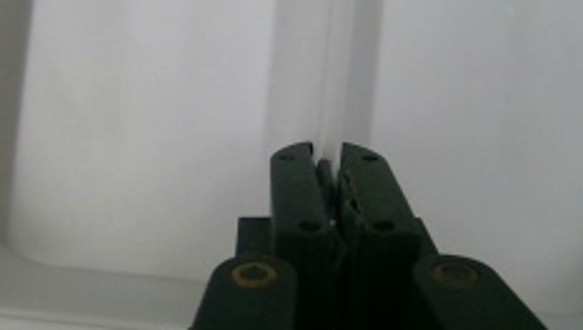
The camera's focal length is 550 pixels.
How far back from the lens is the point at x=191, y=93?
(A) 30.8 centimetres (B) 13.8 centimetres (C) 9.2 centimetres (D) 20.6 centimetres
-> (D) 20.6 centimetres
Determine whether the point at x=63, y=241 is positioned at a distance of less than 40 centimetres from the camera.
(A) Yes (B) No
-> (A) Yes
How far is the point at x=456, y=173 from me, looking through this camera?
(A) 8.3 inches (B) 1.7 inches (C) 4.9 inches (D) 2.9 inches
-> (A) 8.3 inches
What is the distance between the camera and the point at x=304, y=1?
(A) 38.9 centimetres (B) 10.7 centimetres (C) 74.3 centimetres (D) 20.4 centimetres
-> (D) 20.4 centimetres
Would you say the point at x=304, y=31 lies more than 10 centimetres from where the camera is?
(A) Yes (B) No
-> (A) Yes
